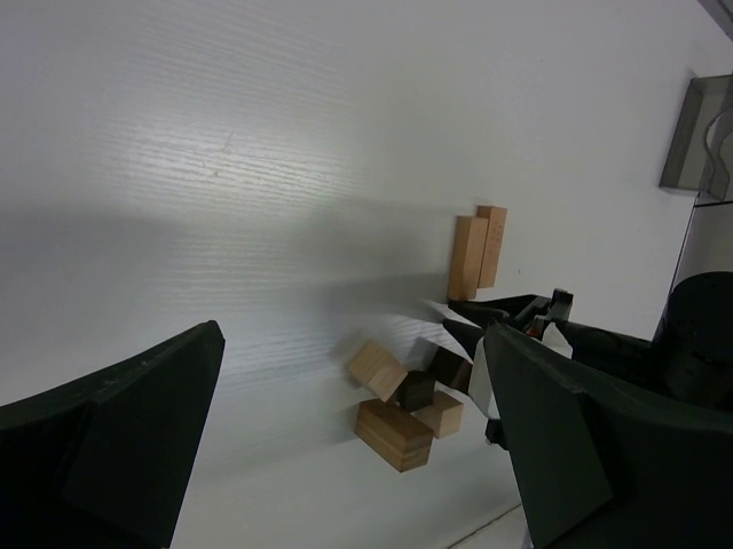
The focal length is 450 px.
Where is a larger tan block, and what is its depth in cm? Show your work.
Location: (375, 366)
Endpoints: (357, 353), (397, 385)
Apparent span = sqrt((397 - 357)^2 + (385 - 353)^2) = 51 px
Actual span ≈ 4.0 cm
Depth = focal length * actual span / apparent span = 450 * 4.0 / 51 = 35.3 cm
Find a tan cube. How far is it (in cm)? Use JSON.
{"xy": [441, 416], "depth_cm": 40.0}
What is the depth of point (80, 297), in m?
0.225
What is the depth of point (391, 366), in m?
0.343
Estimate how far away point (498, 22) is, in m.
0.364
